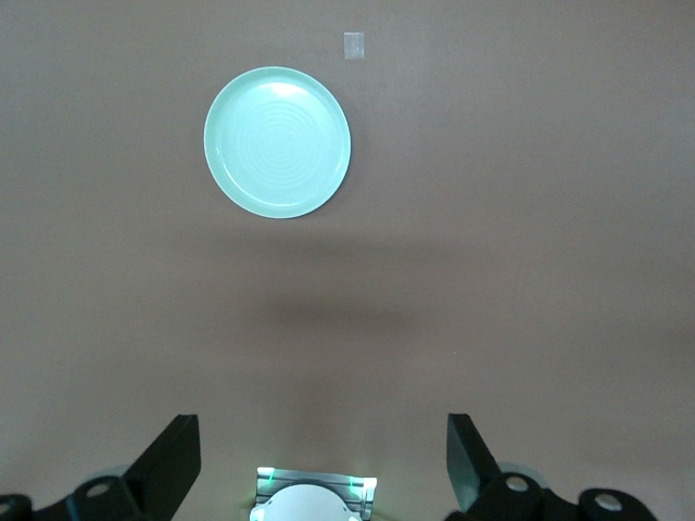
Looking through the camera, the green plate at pixel (278,143) is about 54.0 cm away.
The depth of point (541,481) is 68.9 cm.
The estimated distance from point (541,481) to the green plate at pixel (278,143) is 67.2 cm.
